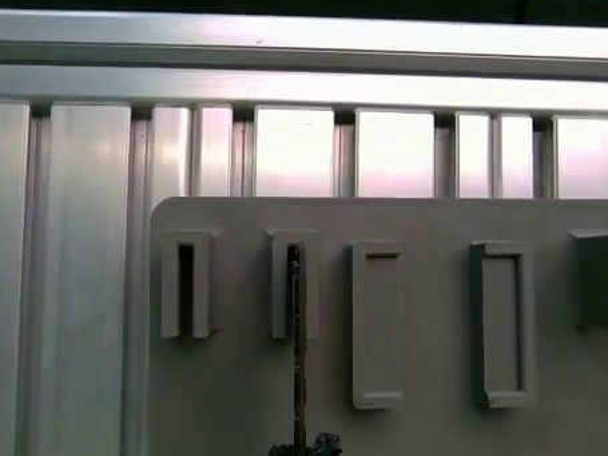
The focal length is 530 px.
Prompt: Give the pixel coordinates of a slotted post. If it isn't there, say NOT_FOUND.
Response: column 279, row 286

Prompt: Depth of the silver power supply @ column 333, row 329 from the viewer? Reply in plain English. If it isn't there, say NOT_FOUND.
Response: NOT_FOUND

Prompt: Please report the distance between the lens and pixel column 237, row 281. Reply in plain English.
Response: 19.5 centimeters, roughly.

Prompt: Locate a grey fixture plate with one point. If it isn't there, say NOT_FOUND.
Response: column 227, row 425

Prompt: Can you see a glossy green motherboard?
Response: No

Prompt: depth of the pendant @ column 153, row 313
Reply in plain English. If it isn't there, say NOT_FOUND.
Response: NOT_FOUND

